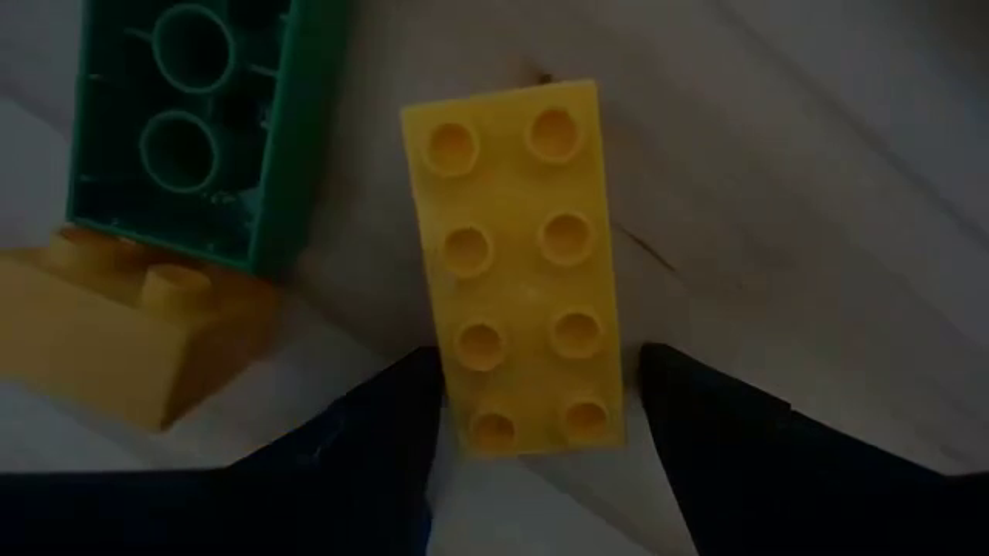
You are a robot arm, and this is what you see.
- what's the real distance the small yellow block at (502, 149) to the green brick at (210, 71)
(in inches) Tell me briefly.
- ~2 inches
- Before the grasp: does the small yellow block at (502, 149) fit within a 0.5 inches grip aperture?
- no
